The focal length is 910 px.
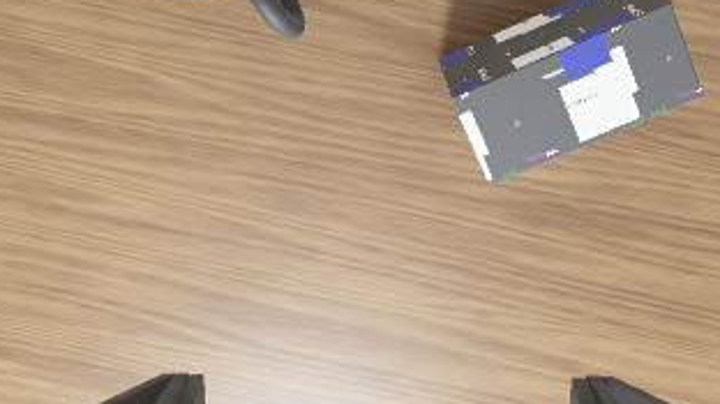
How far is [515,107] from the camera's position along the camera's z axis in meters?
0.40

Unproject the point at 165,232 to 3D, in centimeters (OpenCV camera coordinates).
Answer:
(-10.9, 1.7, 51.1)

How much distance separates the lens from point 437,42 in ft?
1.55

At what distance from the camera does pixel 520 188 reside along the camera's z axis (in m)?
0.50

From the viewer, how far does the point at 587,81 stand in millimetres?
396

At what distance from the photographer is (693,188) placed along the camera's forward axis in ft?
1.64

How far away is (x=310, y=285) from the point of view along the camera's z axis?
1.712ft

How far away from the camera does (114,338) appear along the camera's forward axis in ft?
1.75

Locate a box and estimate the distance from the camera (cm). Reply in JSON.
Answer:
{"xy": [571, 77], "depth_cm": 39.6}

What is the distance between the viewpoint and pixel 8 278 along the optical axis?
1.712 ft
